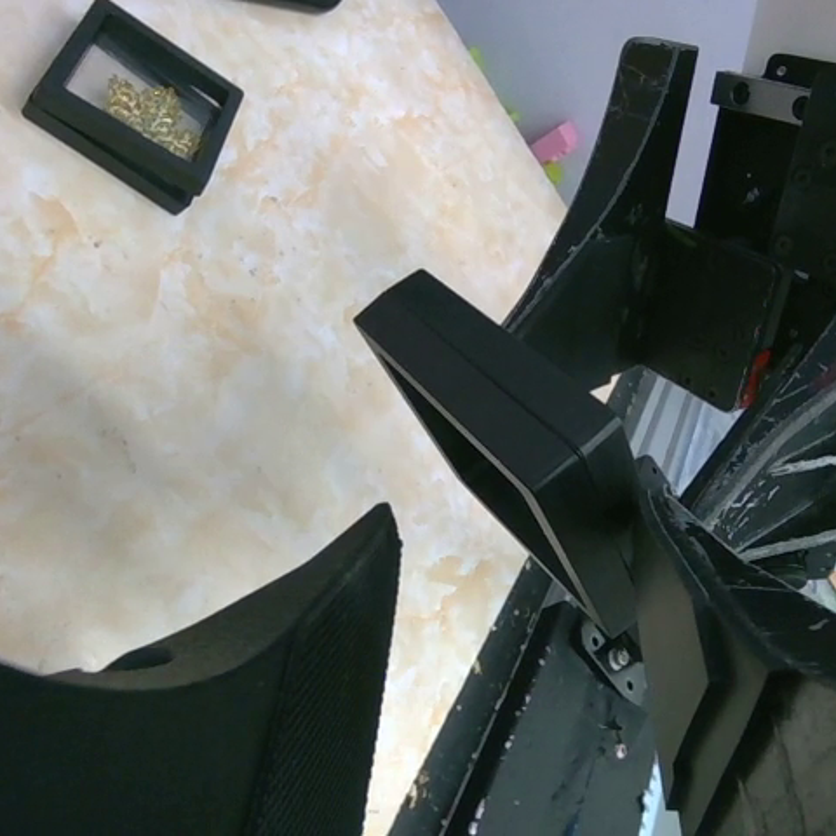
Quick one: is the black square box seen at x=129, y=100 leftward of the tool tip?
yes
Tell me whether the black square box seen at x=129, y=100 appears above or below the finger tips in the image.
above
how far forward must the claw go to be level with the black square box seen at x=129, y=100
approx. 23.7 centimeters
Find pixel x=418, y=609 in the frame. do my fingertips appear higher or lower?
higher
